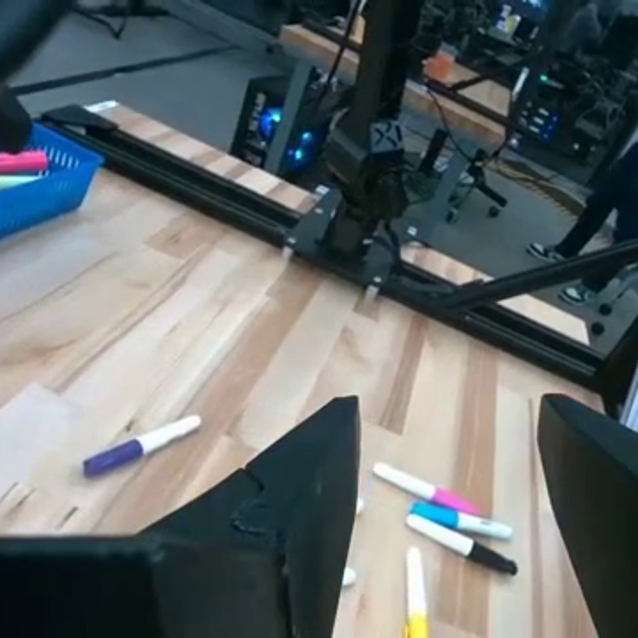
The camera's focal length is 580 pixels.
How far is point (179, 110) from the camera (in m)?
3.04
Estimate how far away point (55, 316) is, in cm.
45.2
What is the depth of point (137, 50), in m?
3.55
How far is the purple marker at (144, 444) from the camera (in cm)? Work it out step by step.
Actual span ~ 8.4 cm
Edges: (84, 471), (201, 419)
Span in pixels = sqrt((201 - 84)**2 + (471 - 419)**2) = 128 px
Depth = focal length * actual span / span in pixels = 580 * 8.4 / 128 = 38.1 cm
